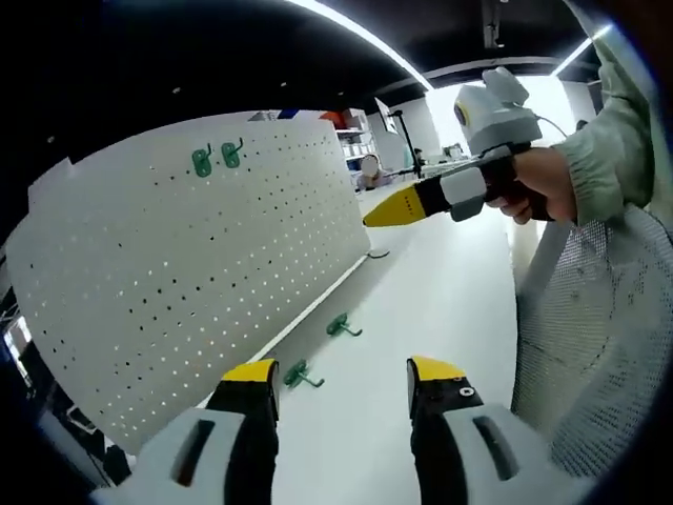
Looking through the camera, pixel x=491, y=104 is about 11.6 centimetres away.
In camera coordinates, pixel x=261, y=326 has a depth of 33.5 centimetres.
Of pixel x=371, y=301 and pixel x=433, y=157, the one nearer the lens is pixel x=371, y=301.
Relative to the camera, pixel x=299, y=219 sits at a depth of 40.6 centimetres.
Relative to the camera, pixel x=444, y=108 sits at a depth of 407.8 centimetres.
